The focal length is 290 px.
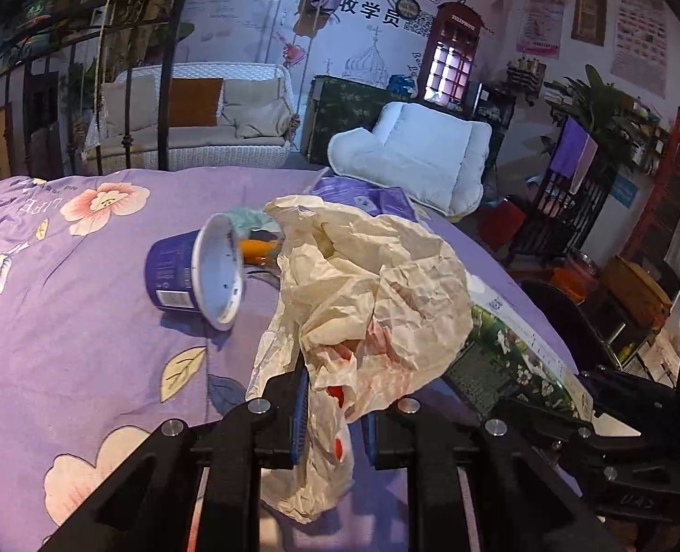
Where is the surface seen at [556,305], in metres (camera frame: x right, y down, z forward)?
(0.474, 0.063, 0.500)

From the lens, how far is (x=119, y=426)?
0.125 metres

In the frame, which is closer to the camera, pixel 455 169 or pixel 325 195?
pixel 325 195

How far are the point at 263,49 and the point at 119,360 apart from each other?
2509 mm

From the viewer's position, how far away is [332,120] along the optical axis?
195.4cm

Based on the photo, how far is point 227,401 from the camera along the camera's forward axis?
17.0 cm

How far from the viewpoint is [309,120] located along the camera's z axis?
6.797ft

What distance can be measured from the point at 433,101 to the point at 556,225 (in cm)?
167.4

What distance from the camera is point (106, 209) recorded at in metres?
0.293

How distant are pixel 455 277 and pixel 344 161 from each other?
1252 mm

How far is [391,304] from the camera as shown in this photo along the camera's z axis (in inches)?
3.99

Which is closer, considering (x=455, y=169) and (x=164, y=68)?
(x=164, y=68)

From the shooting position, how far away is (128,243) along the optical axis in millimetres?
264

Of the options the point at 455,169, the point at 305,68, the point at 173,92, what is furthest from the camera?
the point at 305,68

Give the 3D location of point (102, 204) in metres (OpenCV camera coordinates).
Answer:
(-0.339, -0.104, 0.299)

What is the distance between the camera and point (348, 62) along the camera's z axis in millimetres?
1999

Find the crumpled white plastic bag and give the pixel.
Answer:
(371,301)

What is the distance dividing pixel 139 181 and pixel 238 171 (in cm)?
16.8
